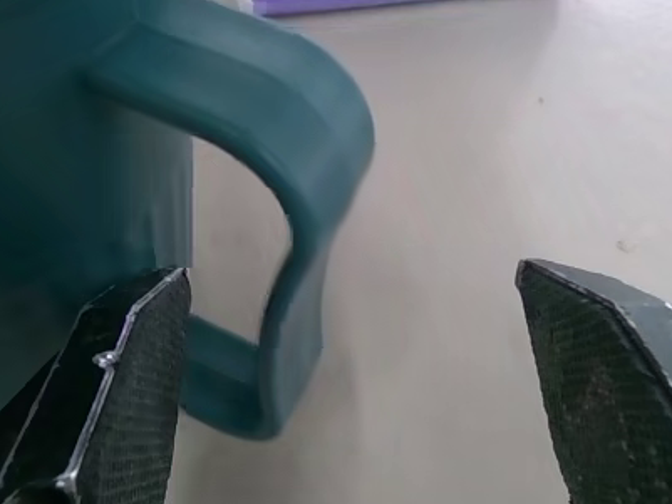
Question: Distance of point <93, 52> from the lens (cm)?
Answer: 6.6 cm

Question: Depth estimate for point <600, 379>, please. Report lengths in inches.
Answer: 3.1 in

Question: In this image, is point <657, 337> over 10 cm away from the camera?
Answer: no

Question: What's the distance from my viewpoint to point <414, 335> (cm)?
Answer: 14.2 cm

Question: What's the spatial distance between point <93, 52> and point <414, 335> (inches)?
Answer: 3.7 in

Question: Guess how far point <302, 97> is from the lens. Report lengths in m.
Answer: 0.073 m

